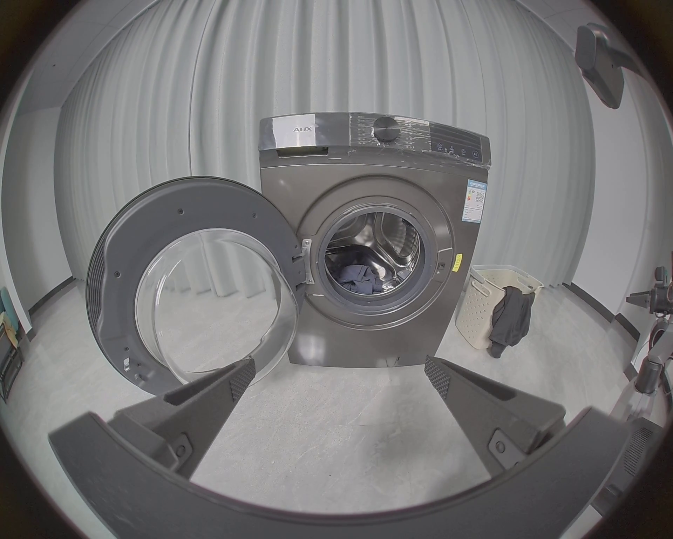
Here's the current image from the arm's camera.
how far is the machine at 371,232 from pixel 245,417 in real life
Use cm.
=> Approx. 83 cm
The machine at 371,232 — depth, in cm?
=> Approx. 73 cm
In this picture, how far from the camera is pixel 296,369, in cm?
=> Approx. 68 cm
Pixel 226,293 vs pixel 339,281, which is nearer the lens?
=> Pixel 339,281
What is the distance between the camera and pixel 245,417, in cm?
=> Approx. 47 cm
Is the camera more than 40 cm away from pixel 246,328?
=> Yes
